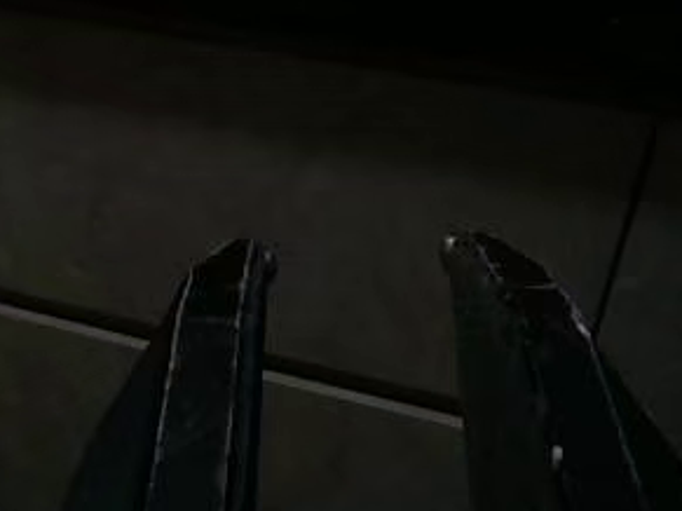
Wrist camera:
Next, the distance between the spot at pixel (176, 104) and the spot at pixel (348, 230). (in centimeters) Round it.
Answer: 9 centimetres.
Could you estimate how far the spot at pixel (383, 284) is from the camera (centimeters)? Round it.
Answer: 43 centimetres.
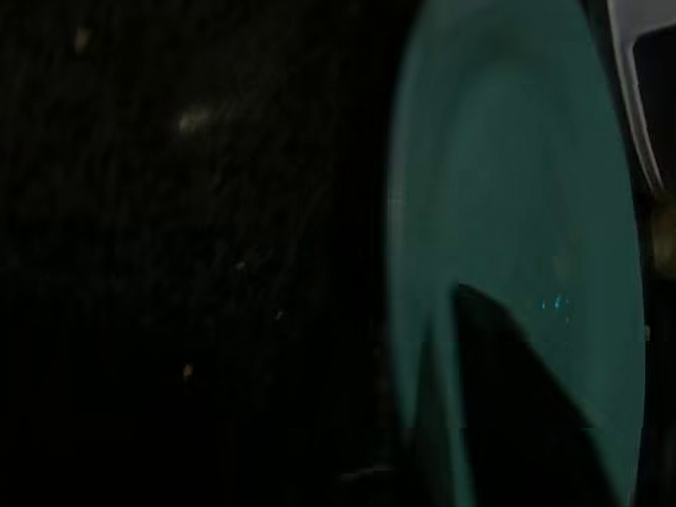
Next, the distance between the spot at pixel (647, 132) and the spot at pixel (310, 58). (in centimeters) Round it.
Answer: 26 centimetres.
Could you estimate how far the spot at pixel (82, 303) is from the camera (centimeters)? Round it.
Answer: 8 centimetres.
